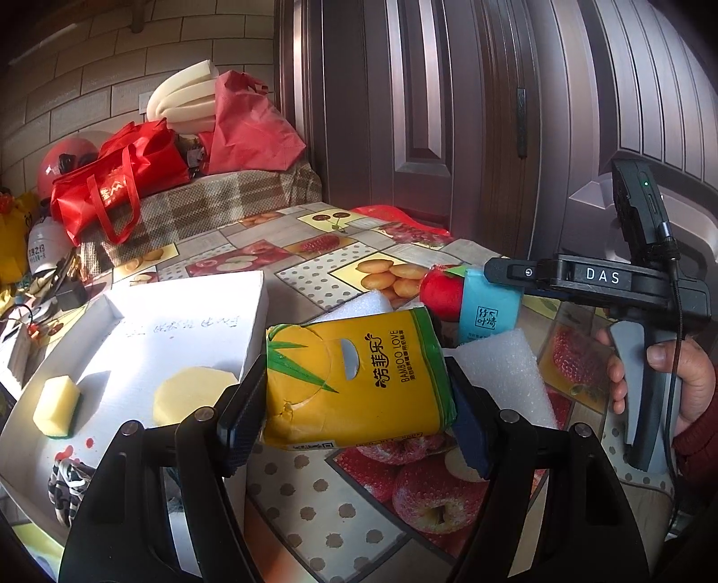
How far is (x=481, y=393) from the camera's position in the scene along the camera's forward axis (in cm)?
8.5

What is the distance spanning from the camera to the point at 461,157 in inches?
24.87

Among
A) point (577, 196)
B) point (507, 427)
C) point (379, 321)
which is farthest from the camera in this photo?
point (577, 196)

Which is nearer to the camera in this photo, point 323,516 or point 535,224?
point 323,516

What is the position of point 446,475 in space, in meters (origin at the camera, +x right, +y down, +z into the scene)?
(0.055, 0.109, 0.135)

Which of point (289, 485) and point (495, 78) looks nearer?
point (289, 485)

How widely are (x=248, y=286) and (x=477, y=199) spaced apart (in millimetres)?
604

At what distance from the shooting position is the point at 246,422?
7.5 cm

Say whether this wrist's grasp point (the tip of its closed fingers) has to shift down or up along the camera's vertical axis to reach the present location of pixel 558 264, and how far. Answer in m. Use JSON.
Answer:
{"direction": "up", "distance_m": 0.052}

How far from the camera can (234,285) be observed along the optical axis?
291 millimetres

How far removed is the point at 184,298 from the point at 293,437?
274 millimetres

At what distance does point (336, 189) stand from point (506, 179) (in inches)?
21.68

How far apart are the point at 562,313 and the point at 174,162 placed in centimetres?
86.5

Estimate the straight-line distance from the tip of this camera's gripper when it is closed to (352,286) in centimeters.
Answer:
22.0

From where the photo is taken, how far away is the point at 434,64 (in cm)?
55.5

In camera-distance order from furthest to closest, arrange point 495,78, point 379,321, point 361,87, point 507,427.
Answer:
point 361,87, point 495,78, point 379,321, point 507,427

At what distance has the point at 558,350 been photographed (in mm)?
215

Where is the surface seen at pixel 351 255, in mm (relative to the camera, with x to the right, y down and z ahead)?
(-6, -60, 424)

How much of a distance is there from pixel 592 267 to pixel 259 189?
2.463 ft

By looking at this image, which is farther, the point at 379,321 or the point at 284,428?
the point at 379,321

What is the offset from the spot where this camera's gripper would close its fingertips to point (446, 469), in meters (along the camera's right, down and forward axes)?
(0.056, 0.072, 0.008)

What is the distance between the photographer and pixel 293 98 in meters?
0.76

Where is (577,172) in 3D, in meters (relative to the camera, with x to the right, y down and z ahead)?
(0.493, -0.270, 0.421)

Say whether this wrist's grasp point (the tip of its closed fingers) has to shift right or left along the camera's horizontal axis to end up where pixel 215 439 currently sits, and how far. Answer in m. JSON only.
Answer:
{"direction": "left", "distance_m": 0.041}

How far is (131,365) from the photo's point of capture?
20.5 cm

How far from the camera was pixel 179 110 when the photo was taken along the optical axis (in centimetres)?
53.4

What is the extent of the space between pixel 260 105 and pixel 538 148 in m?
0.71
